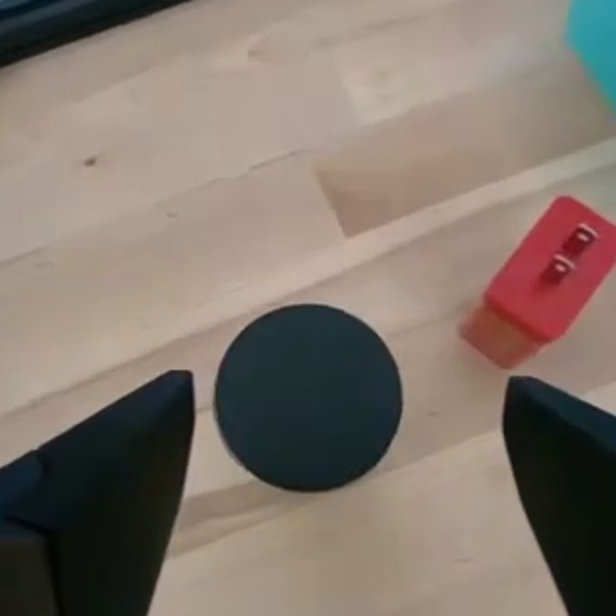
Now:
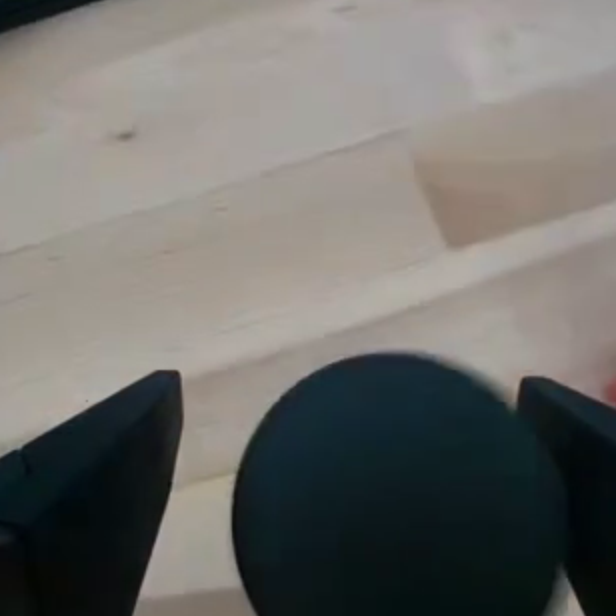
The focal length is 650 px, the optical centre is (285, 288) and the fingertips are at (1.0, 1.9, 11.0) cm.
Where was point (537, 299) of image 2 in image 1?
[410, 268]
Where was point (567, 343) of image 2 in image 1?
[432, 298]
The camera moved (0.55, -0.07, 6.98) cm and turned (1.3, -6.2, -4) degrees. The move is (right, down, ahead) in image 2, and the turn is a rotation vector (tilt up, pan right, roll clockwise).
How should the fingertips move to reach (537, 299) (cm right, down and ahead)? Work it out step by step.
In image 1: (410, 268)
Lens distortion: small
Without the rotation = (410, 268) rotated by (-1.3, 6.2, 4) degrees = (485, 294)
Shift in x = 485 - 537 = -52 px
Pixels from centre = 485 - 285 = 200 px
Depth = (focal length * move right - pixels from centre * move ahead) / shift = (650 * 0.55 - 200 * 6.98) / (-52) = (357.5 - 1396) / (-52) = -1038.5 / (-52) = 20.0 cm
Right of the camera = (x - centre x) * depth / focal length = (537 - 285) * 20.0 / 650 = 7.8 cm
Down from the camera = (y - centre y) * depth / focal length = (299 - 288) * 20.0 / 650 = 0.3 cm
Offset = (right, down, depth) - fingertips = (7.8, 0.3, 20.0) - (1.0, 1.9, 11.0) = (6.8, -1.6, 9.0) cm
Would the fingertips close on that exact spot? no
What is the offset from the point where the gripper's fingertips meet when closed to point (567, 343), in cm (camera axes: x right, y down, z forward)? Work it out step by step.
In image 1: (432, 298)
Lens distortion: small
Without the rotation = (432, 298) rotated by (-1.3, 6.2, 4) degrees = (507, 326)
Shift in x = 507 - 567 = -60 px
Pixels from centre = 507 - 285 = 222 px
Depth = (focal length * move right - pixels from centre * move ahead) / shift = (650 * 0.55 - 222 * 6.98) / (-60) = (357.5 - 1549.56) / (-60) = -1192.06 / (-60) = 19.9 cm
Right of the camera = (x - centre x) * depth / focal length = (567 - 285) * 19.9 / 650 = 8.6 cm
Down from the camera = (y - centre y) * depth / focal length = (343 - 288) * 19.9 / 650 = 1.7 cm
Offset = (right, down, depth) - fingertips = (8.6, 1.7, 19.9) - (1.0, 1.9, 11.0) = (7.6, -0.2, 8.9) cm
Would the fingertips close on that exact spot? no
